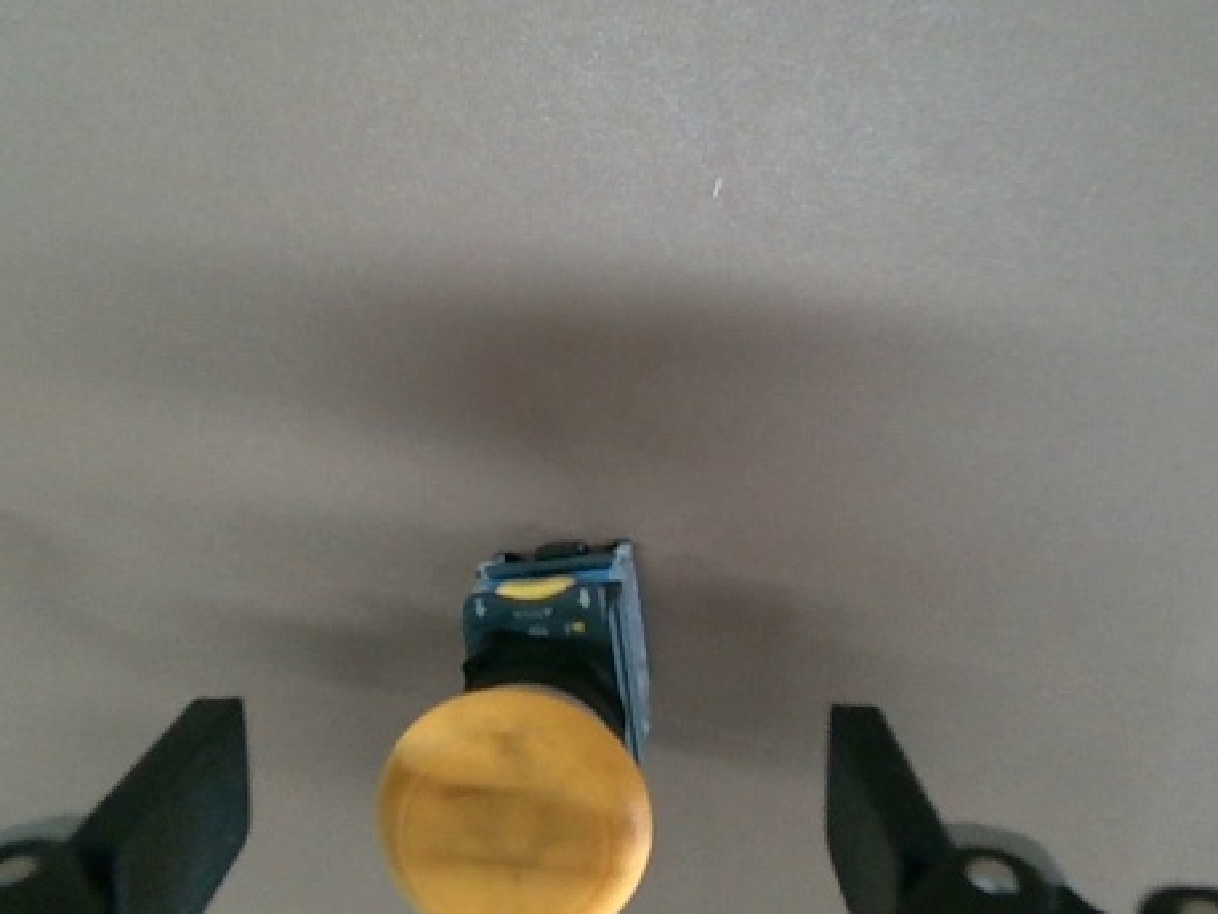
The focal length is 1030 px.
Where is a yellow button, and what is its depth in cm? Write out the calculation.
Position in the image: (511, 801)
Edges: (381, 821), (650, 821)
Size in pixels = 650 - 381 = 269 px
True size ~ 3.6 cm
Depth = focal length * true size / size in pixels = 1030 * 3.6 / 269 = 13.8 cm
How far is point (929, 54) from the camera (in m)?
0.195
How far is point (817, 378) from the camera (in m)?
0.204
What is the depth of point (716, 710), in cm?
21.4
